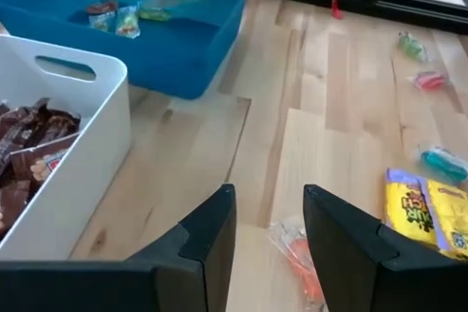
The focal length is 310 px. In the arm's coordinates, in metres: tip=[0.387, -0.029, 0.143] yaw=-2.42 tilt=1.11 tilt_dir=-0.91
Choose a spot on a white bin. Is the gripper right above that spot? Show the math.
White bin: pixel (7, 77)
Where the gripper would land: below the picture
Gap right in the picture ≈ -0.216 m
Gap up in the picture ≈ 0.173 m
Picture right, in the arm's axes = (cos(yaw), sin(yaw)) = (cos(-2.42), sin(-2.42)) = (-0.751, -0.661)
Picture up, in the arm's axes = (-sin(yaw), cos(yaw)) = (0.661, -0.751)
Move = gap right × picture right + gap up × picture up = -0.216 × (-0.751, -0.661) + 0.173 × (0.661, -0.751) = (0.277, 0.013) m
Goal = tip + move = (0.387, -0.029) + (0.277, 0.013) = (0.664, -0.016) m
Distance to move = √(0.277² + 0.013²) = 0.277 m
Lined up (within 0.02 m)? 0.277 ≥ 0.02, so no
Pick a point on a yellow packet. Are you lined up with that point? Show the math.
Yellow packet: pixel (407, 213)
Where the gripper would land: below the picture
Gap right in the picture ≈ 0.151 m
Gap up in the picture ≈ 0.078 m
Picture right, in the arm's axes = (cos(yaw), sin(yaw)) = (cos(-2.42), sin(-2.42)) = (-0.751, -0.661)
Picture up, in the arm's axes = (-sin(yaw), cos(yaw)) = (0.661, -0.751)
Move = gap right × picture right + gap up × picture up = 0.151 × (-0.751, -0.661) + 0.078 × (0.661, -0.751) = (-0.062, -0.158) m
Goal = tip + move = (0.387, -0.029) + (-0.062, -0.158) = (0.325, -0.187) m
Distance to move = √((-0.062)² + (-0.158)²) = 0.170 m
Lined up (within 0.02 m)? 0.170 ≥ 0.02, so no
